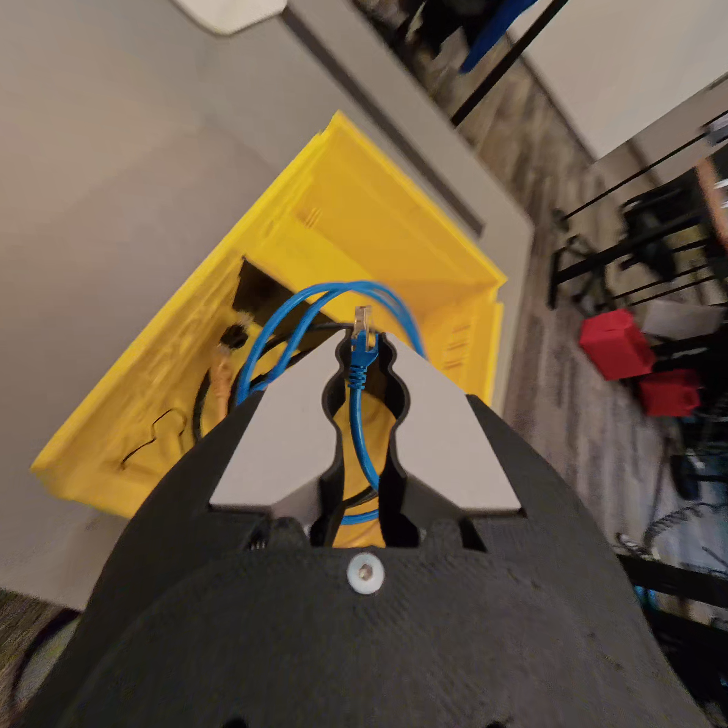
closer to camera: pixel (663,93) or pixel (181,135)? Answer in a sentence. Pixel (181,135) is closer.
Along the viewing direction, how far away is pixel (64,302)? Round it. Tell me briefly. 20 cm or so.
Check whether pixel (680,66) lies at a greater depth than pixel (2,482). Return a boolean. true
